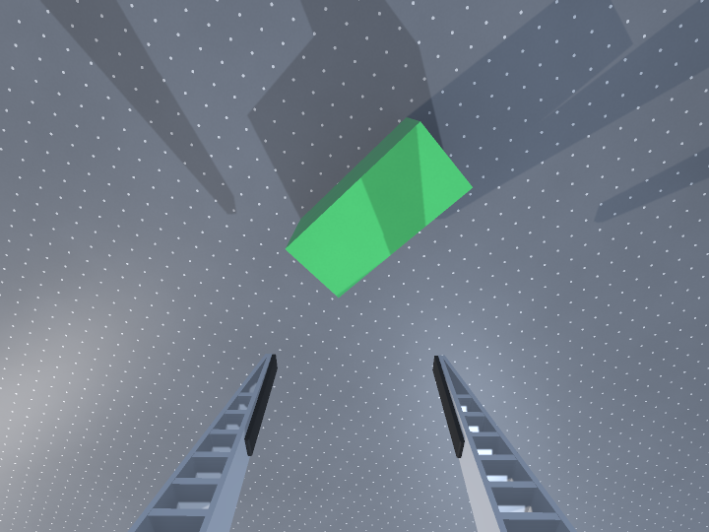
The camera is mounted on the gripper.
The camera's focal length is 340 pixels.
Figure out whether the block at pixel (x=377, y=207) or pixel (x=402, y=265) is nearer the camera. The block at pixel (x=377, y=207).
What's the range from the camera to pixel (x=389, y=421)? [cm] About 21.0 centimetres.
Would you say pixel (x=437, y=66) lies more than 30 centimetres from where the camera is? No.
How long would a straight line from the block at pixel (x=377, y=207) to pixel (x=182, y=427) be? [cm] About 19.4 centimetres.
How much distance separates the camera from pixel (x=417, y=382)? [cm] About 19.7 centimetres.
